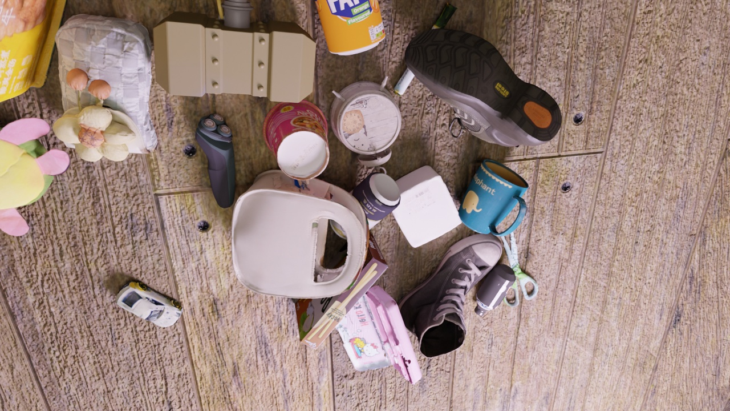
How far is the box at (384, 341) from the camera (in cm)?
94.4
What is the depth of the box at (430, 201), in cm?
86.2
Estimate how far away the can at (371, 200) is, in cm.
81.0
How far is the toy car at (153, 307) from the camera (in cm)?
84.7
